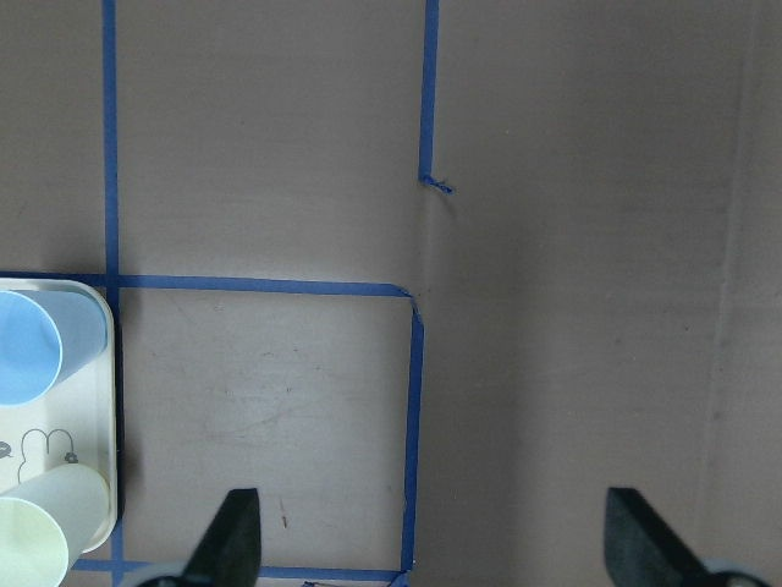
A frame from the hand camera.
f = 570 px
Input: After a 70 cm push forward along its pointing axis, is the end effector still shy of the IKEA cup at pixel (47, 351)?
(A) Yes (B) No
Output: B
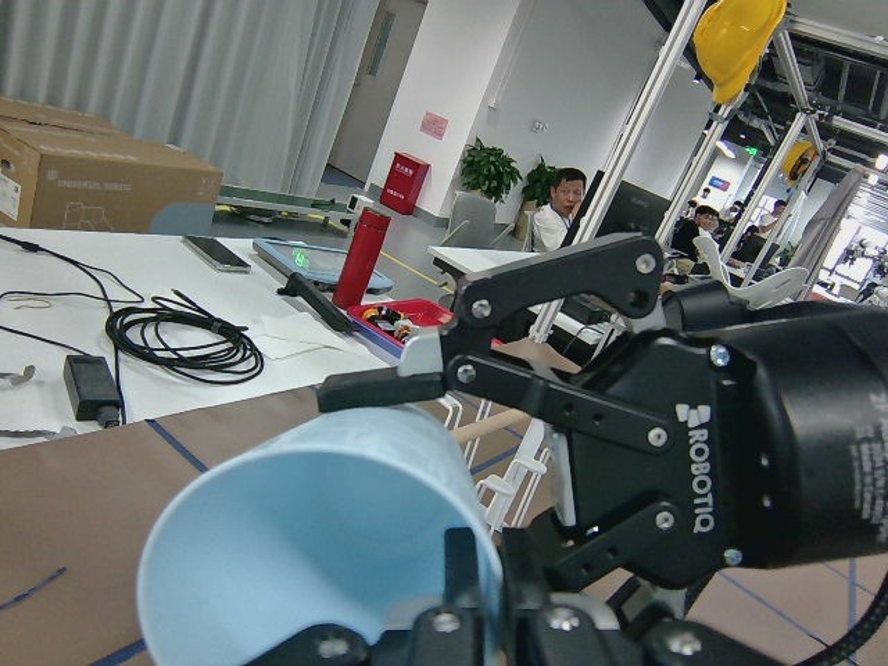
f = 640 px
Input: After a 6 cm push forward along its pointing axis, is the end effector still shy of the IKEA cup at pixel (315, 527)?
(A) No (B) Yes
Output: A
